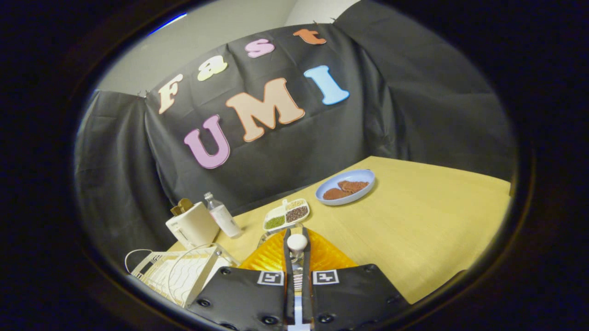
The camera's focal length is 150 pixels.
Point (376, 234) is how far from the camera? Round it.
24 cm.
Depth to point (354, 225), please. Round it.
30 cm.
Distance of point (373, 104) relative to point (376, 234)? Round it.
79 cm.
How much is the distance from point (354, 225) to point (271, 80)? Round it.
86 cm.
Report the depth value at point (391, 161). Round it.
59 cm.
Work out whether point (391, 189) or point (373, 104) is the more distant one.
Point (373, 104).
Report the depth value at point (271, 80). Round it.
68 cm.
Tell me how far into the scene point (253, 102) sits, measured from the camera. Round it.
71 cm.
